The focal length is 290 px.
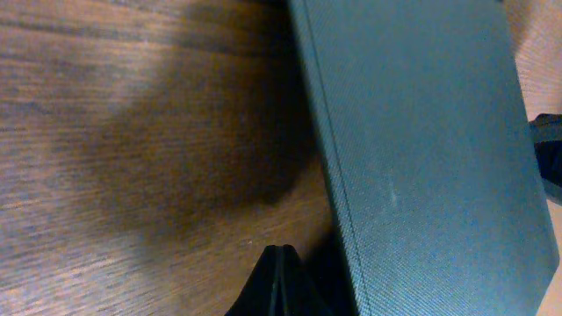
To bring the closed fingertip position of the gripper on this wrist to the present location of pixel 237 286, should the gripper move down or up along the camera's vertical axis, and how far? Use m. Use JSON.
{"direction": "down", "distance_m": 0.020}

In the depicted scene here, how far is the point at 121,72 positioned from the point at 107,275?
0.058 metres

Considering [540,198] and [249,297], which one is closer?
[249,297]

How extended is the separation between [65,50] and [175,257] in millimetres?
67

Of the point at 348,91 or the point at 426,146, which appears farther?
the point at 426,146

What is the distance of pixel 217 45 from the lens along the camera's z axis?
3.20 inches

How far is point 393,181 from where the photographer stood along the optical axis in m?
0.089

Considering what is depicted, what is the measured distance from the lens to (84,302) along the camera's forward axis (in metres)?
0.080

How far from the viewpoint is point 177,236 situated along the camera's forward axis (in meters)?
0.093

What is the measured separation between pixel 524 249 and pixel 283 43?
0.571 ft

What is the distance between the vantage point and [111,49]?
0.215ft

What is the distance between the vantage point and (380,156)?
3.38 inches

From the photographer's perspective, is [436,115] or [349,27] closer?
[349,27]

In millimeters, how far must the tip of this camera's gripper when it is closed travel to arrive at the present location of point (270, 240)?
28

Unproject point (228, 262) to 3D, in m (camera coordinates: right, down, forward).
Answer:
(-0.021, 0.041, 0.111)

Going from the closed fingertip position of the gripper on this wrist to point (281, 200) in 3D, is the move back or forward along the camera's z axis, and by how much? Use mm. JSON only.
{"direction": "forward", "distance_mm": 24}

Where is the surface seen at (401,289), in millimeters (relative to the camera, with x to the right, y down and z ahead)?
(36, 39, 85)

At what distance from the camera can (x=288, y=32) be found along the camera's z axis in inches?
3.76

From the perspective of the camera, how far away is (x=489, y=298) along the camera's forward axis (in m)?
0.121

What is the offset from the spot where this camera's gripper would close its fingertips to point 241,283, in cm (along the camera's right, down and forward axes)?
(-1.6, 1.9, 2.5)

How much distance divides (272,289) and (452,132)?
0.101 meters

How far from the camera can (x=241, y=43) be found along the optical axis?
8.6 cm

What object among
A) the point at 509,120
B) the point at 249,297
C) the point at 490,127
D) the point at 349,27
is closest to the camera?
the point at 249,297

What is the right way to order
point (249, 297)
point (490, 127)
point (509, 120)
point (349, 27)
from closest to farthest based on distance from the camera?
point (249, 297)
point (349, 27)
point (490, 127)
point (509, 120)

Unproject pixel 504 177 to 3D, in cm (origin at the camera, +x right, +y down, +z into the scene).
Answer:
(11.9, 1.0, 15.0)

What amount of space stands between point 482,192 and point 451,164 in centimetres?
3.1

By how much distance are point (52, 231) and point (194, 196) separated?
0.037 m
